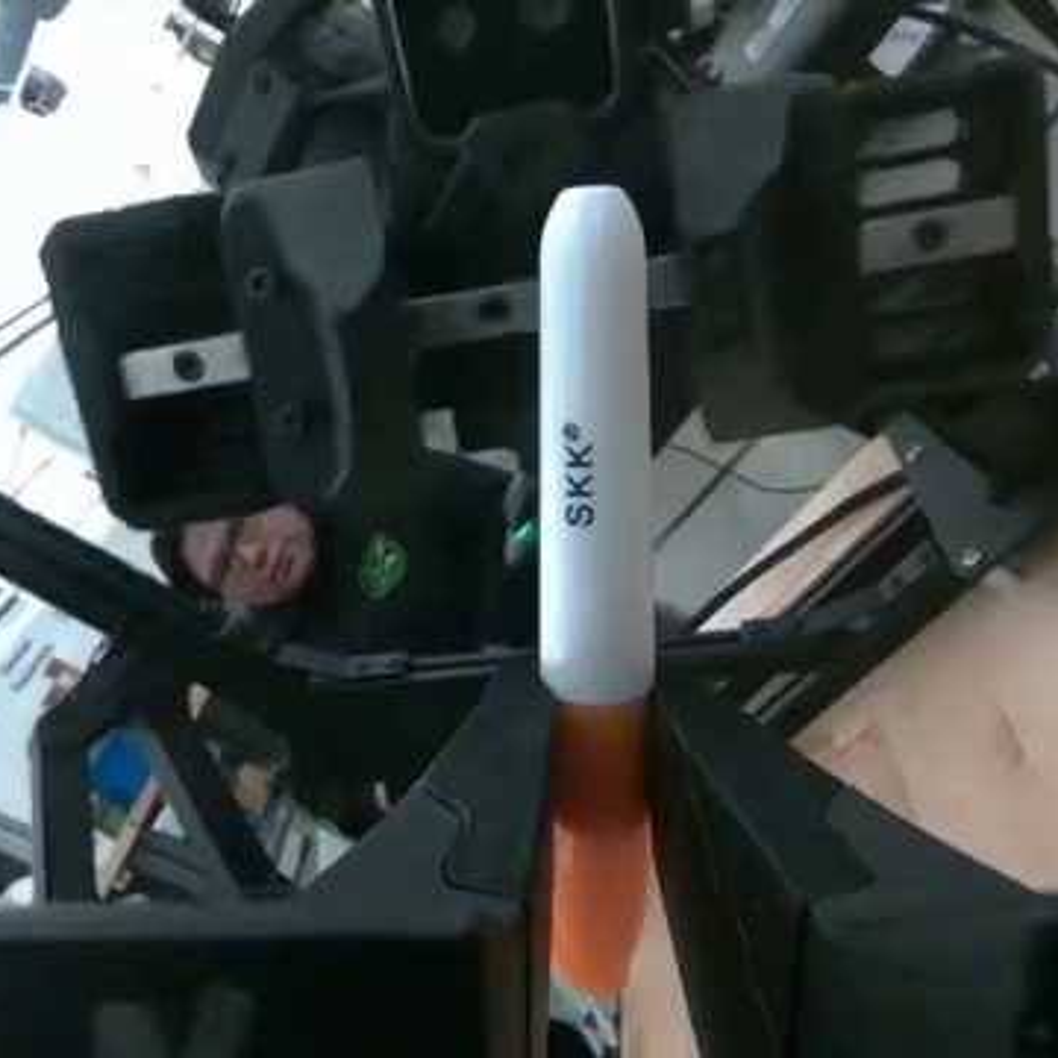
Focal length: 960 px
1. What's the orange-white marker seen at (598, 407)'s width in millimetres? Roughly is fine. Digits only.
11
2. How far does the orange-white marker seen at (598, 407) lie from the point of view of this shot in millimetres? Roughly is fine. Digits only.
97
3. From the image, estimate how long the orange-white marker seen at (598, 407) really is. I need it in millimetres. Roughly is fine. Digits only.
84
